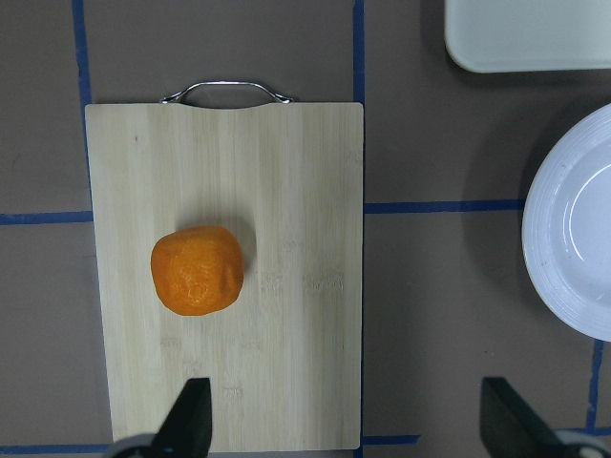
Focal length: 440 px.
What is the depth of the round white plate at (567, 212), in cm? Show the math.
True size: about 16.8 cm
Edges: (566, 134), (566, 322)
Size in pixels = 322 - 134 = 188 px
Distance from the camera = focal length * true size / size in pixels = 440 * 16.8 / 188 = 39.3 cm
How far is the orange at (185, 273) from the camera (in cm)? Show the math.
True size: about 7.2 cm
Edges: (153, 282), (242, 259)
Size in pixels = sqrt((242 - 153)^2 + (282 - 259)^2) = 92 px
Distance from the camera = focal length * true size / size in pixels = 440 * 7.2 / 92 = 34.4 cm
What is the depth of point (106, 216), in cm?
40.4
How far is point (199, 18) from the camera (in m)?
0.385
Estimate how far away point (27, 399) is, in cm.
44.1
